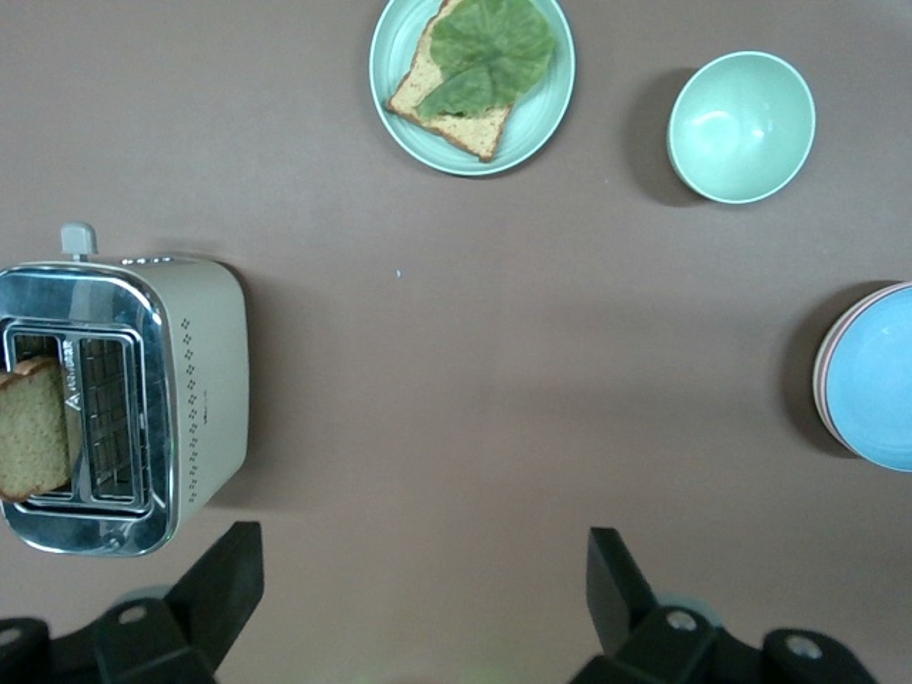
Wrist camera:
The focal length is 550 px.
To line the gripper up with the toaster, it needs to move 236 millimetres to the left.
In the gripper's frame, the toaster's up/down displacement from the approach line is 52 millimetres up.
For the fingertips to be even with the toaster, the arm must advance 271 millimetres.
